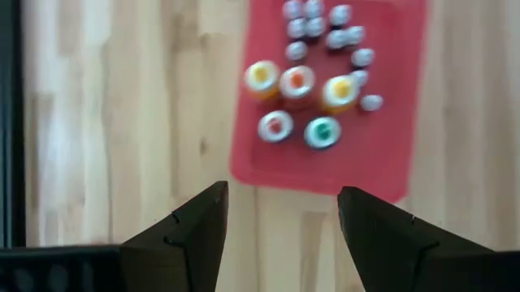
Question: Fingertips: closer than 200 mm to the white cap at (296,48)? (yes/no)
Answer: no

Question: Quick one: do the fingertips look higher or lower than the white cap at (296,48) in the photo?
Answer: lower

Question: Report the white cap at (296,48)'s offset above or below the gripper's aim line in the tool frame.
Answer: up 62 mm

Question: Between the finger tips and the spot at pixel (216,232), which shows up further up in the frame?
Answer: the finger tips

